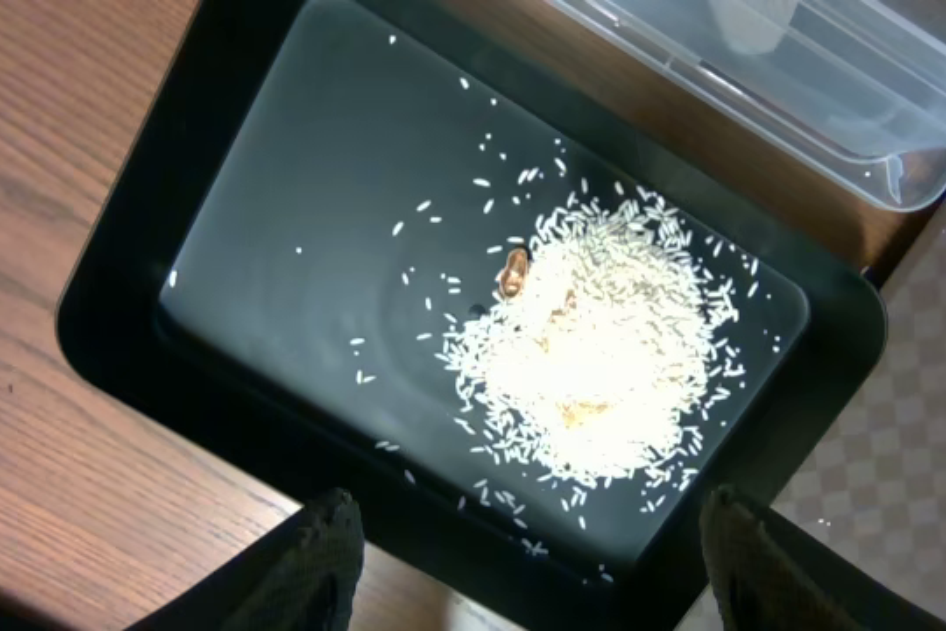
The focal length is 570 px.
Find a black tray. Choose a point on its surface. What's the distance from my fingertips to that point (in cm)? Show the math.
Where the fingertips would meet: pixel (520, 518), depth ~ 9.5 cm
Black tray: pixel (219, 351), depth ~ 25.3 cm
Forward = object depth - fingertip depth = 25.3 - 9.5 = 15.8 cm
Right of the fingertips ~ -13.6 cm
Down from the fingertips ~ -1.8 cm
Straight-line distance = sqrt(forward**2 + right**2 + down**2) = sqrt(15.8**2 + (-13.6)**2 + (-1.8)**2) = 20.9 cm
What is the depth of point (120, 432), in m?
0.262
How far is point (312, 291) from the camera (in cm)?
24.7
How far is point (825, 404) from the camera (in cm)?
21.9
